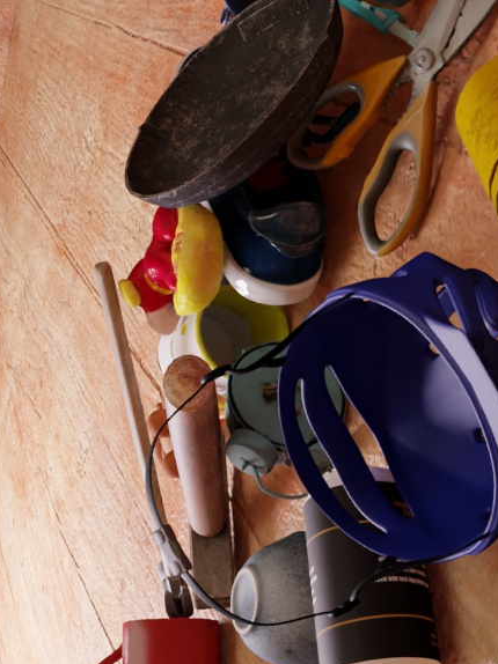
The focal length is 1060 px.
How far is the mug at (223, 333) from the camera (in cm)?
90.5
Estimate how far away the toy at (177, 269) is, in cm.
83.9
